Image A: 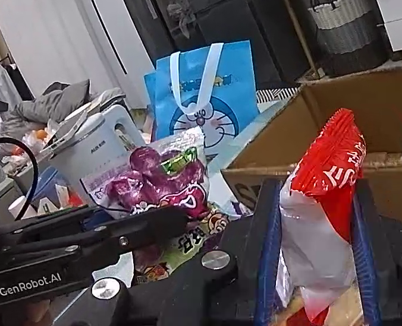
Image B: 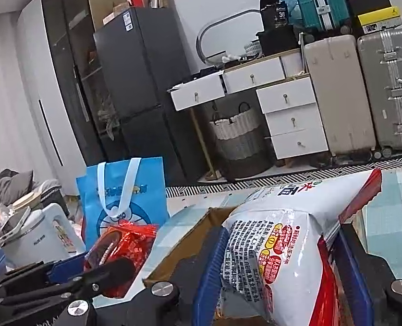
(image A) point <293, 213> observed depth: 106 millimeters
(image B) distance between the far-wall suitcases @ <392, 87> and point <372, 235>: 1874 millimeters
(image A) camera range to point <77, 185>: 767 millimeters
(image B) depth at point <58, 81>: 3401 millimeters
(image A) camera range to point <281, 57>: 2660 millimeters
